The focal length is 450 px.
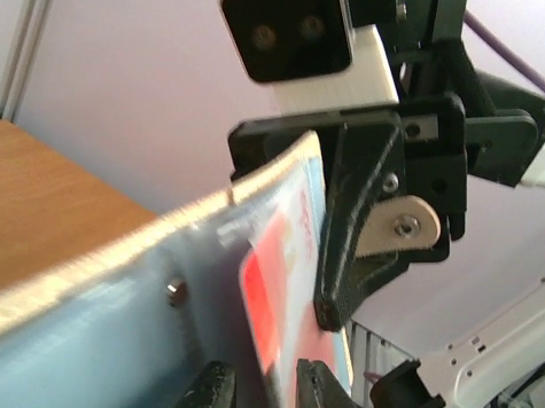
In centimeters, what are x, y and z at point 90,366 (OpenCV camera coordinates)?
(-2.9, 2.6, 6.9)

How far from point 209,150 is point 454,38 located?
0.547m

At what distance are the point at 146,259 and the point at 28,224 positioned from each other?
58.4cm

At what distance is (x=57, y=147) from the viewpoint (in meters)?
0.809

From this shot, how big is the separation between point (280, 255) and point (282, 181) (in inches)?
0.71

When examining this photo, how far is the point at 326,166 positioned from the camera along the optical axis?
16.9 cm

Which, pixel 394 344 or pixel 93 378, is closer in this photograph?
pixel 93 378

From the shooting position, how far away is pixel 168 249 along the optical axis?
81mm

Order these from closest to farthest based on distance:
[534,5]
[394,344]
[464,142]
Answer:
[464,142] → [534,5] → [394,344]

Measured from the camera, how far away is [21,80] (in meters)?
0.786

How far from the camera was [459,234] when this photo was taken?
0.199 metres

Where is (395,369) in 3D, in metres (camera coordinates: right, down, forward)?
(0.132, 0.178, 0.476)

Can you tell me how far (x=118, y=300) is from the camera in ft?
0.241

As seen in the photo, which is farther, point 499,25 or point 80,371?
point 499,25

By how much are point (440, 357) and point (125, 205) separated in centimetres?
52.9

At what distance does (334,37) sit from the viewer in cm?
16.1

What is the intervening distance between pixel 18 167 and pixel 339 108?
638mm

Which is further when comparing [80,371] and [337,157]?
[337,157]

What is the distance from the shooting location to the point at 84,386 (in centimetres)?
6.8

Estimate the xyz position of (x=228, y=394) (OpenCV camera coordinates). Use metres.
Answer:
(-0.008, 0.035, 0.080)

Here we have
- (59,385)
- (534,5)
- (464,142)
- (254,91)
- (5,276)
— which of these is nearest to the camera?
(59,385)

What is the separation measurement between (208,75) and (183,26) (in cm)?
8.2

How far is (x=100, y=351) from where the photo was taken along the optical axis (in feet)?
0.231
